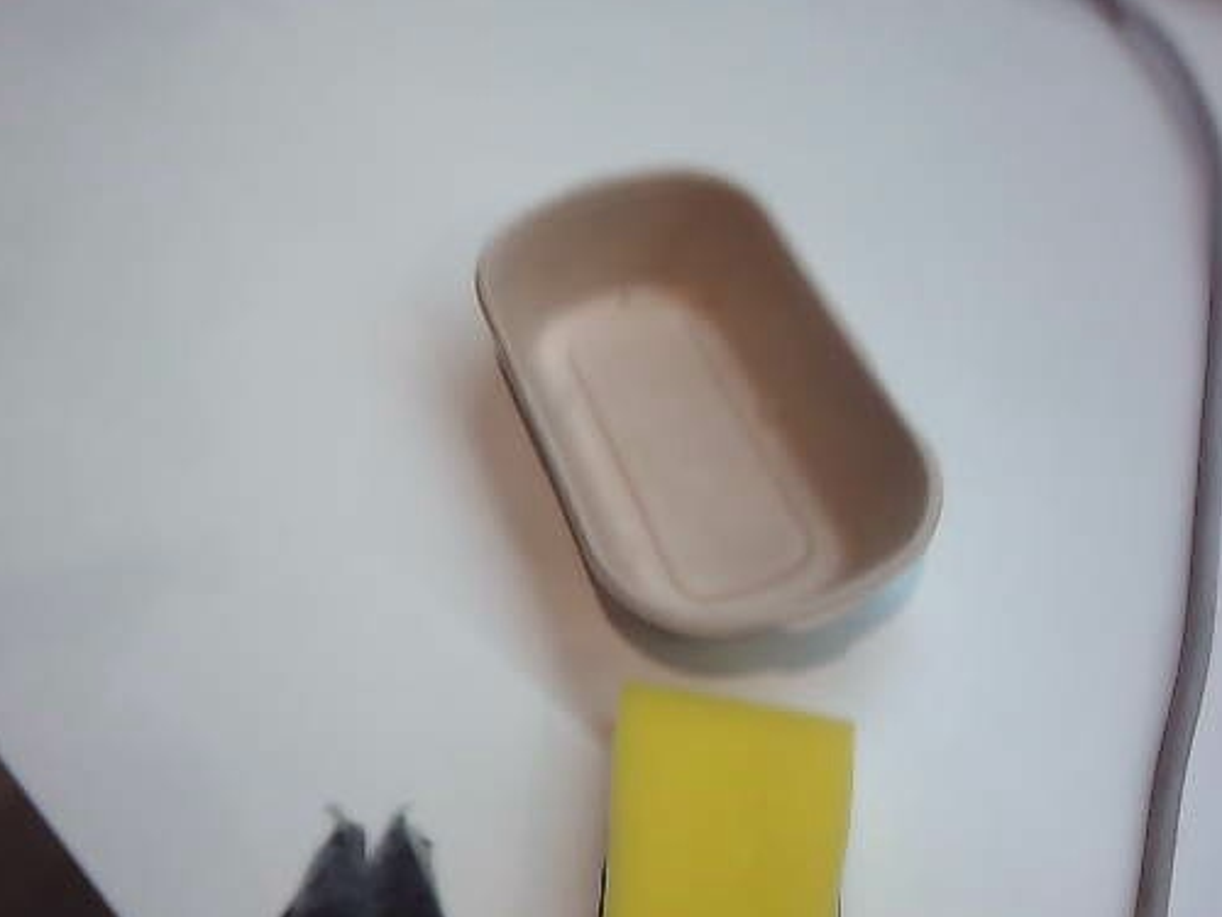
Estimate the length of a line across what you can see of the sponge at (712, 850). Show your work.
Physical span ≈ 6.2 cm
Opposite edges: (610, 843), (844, 859)
Span in pixels = sqrt((844 - 610)^2 + (859 - 843)^2) = 235 px
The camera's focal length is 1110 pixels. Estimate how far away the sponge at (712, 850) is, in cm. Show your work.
Distance = focal length * physical span / span in pixels = 1110 * 6.2 / 235 = 29.3 cm
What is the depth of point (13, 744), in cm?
38.4
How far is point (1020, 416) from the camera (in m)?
0.396
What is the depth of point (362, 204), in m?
0.509
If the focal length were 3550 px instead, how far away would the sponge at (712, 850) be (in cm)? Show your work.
Distance = focal length * physical span / span in pixels = 3550 * 6.2 / 235 = 93.7 cm
